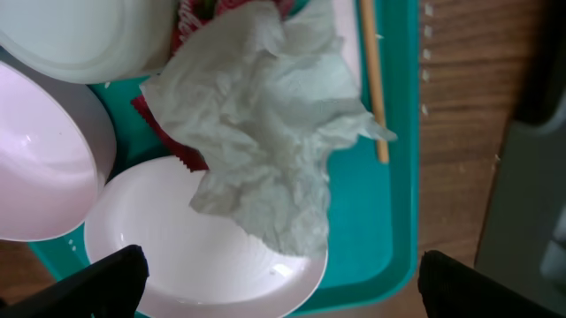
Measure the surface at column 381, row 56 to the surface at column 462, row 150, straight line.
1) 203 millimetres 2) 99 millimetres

2)

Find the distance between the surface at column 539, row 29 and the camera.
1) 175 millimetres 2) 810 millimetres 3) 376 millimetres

1)

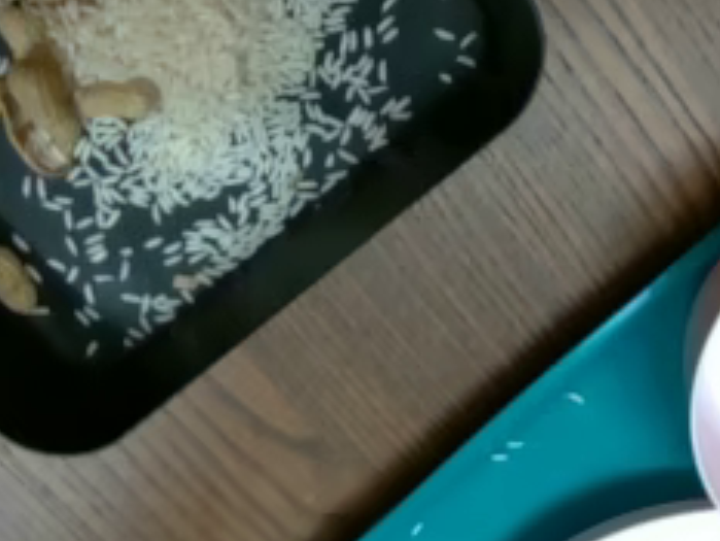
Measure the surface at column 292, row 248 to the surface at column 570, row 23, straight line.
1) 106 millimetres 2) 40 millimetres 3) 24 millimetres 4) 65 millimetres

1)

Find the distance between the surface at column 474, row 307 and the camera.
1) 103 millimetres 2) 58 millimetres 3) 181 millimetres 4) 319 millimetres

4)

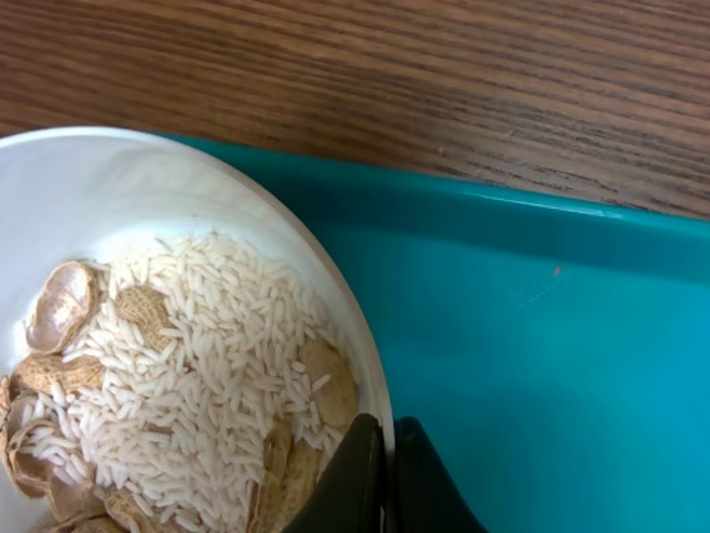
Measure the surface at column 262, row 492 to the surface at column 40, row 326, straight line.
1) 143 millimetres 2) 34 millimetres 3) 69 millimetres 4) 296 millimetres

3)

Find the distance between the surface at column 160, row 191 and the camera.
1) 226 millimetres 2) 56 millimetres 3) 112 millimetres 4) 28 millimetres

3)

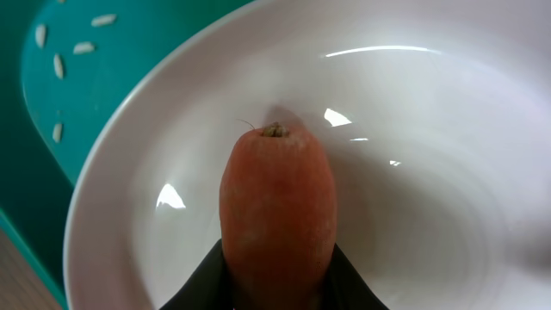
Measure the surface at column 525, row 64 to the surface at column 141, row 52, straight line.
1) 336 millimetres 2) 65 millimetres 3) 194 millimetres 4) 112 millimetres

4)

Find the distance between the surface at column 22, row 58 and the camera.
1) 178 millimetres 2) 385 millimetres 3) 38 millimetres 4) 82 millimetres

4)

